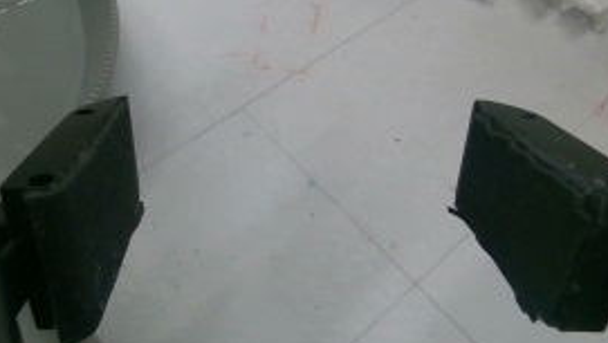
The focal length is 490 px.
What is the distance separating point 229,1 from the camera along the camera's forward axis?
0.223 metres

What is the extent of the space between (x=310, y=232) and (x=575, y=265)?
100 mm

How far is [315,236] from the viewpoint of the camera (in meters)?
0.169

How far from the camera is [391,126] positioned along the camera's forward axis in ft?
0.643

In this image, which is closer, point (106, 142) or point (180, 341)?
point (106, 142)

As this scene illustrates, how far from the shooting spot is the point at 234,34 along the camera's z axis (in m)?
0.213

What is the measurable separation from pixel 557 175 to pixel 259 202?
4.26 inches

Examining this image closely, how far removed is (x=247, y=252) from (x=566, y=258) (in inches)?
4.10

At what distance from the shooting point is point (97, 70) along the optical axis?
18.1 cm

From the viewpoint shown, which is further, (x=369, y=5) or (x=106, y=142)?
(x=369, y=5)

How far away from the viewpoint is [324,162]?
184mm

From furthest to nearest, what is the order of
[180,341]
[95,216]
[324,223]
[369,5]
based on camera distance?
[369,5], [324,223], [180,341], [95,216]

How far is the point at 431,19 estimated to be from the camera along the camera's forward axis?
0.229 meters

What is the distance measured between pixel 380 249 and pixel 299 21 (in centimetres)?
11.1

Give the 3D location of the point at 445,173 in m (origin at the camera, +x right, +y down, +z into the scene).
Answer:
(0.053, 0.001, 0.188)

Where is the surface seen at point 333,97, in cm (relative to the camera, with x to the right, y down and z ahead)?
(1.1, -3.0, 20.0)

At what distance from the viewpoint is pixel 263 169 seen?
180mm

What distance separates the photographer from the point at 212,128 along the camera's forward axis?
0.614 feet

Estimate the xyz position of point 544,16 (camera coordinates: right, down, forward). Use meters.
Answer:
(0.112, -0.072, 0.236)

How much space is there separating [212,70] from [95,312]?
0.452ft

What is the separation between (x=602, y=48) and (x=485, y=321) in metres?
0.146

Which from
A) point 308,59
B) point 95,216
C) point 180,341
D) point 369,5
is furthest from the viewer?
point 369,5

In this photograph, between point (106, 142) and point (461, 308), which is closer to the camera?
point (106, 142)
